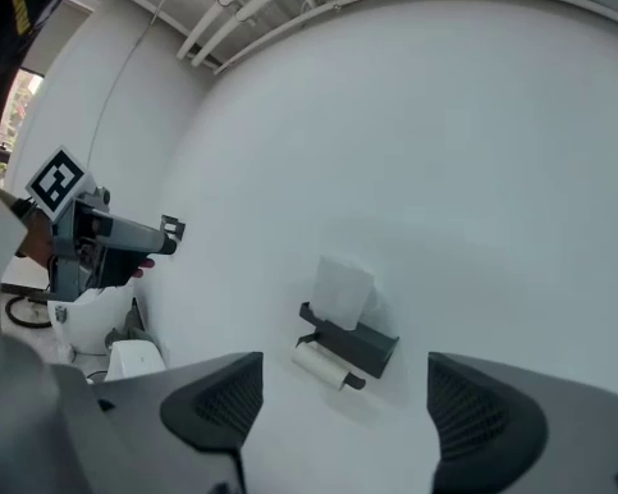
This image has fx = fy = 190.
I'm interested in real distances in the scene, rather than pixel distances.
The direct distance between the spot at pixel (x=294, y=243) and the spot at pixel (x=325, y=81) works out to 57.3 cm.
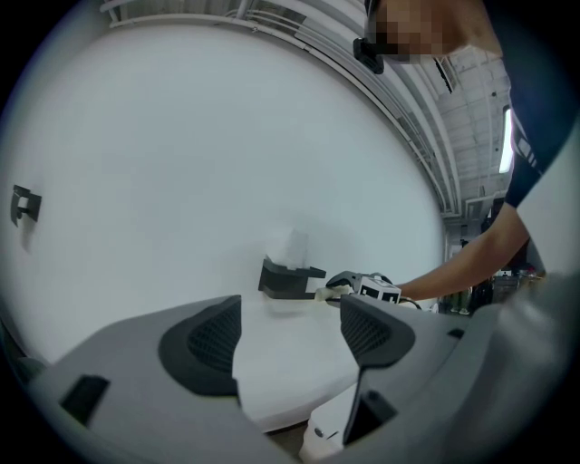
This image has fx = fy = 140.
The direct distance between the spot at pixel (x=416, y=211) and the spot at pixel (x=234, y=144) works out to 157.5 cm.
